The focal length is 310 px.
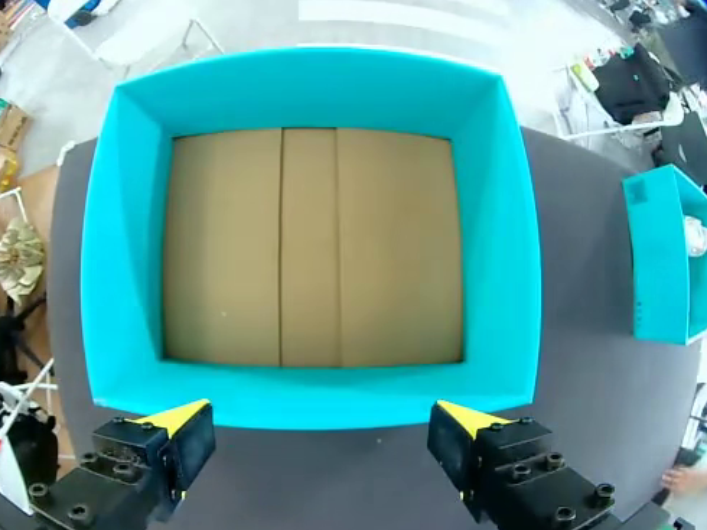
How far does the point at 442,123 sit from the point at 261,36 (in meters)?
1.33

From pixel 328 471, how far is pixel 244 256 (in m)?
0.28

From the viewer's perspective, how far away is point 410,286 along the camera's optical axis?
1.112 ft

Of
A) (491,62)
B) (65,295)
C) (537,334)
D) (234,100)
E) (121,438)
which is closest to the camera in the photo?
(121,438)

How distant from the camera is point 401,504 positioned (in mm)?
322

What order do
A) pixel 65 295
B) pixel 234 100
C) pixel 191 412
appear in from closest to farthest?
pixel 191 412
pixel 234 100
pixel 65 295

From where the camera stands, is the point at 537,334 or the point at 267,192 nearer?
the point at 537,334

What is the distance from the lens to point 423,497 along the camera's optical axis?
0.33 metres

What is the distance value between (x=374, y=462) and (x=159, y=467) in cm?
33.8

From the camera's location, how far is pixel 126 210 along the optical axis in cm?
23.6

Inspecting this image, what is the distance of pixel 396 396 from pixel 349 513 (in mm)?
240

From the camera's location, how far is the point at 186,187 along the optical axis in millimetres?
319

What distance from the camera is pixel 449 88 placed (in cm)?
25.7

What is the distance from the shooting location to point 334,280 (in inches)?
12.97

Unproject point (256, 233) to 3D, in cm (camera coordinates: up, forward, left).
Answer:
(3.6, 32.4, 10.7)

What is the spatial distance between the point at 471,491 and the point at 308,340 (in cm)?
26.8

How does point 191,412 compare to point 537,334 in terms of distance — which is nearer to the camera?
point 191,412

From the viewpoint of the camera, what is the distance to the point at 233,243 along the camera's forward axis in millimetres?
320

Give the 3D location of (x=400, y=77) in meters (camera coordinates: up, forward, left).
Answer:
(0.177, 0.248, -0.048)

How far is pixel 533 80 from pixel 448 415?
1882 mm

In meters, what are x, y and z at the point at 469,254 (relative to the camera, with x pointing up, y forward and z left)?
(0.013, 0.333, -0.133)

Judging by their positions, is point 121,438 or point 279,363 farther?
point 279,363

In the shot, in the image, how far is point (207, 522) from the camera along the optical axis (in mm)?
287
